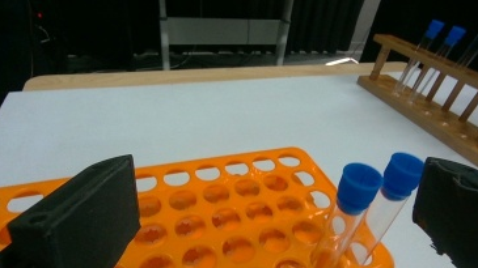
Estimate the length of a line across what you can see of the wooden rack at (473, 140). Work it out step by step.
Physical span ≈ 8.8 cm
Opposite edges: (430, 132), (458, 67)
Apparent span = √((458 − 430)² + (132 − 67)²) = 71 px
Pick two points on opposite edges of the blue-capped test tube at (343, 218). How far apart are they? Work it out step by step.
Physical span ≈ 1.4 cm
Opposite edges: (329, 212), (358, 225)
Apparent span = √((358 − 329)² + (225 − 212)²) = 32 px
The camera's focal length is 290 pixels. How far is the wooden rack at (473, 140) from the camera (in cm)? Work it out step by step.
Distance from the camera = focal length × physical span ÷ apparent span = 290 × 8.8 ÷ 71 = 35.9 cm
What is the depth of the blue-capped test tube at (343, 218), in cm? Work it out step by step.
Distance from the camera = focal length × physical span ÷ apparent span = 290 × 1.4 ÷ 32 = 12.7 cm
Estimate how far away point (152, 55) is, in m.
2.096
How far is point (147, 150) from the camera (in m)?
0.296
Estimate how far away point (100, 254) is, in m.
0.068
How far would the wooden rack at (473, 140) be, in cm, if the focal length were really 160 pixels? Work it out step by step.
Distance from the camera = focal length × physical span ÷ apparent span = 160 × 8.8 ÷ 71 = 19.8 cm
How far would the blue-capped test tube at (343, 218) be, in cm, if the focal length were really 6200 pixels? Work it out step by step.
Distance from the camera = focal length × physical span ÷ apparent span = 6200 × 1.4 ÷ 32 = 271.2 cm
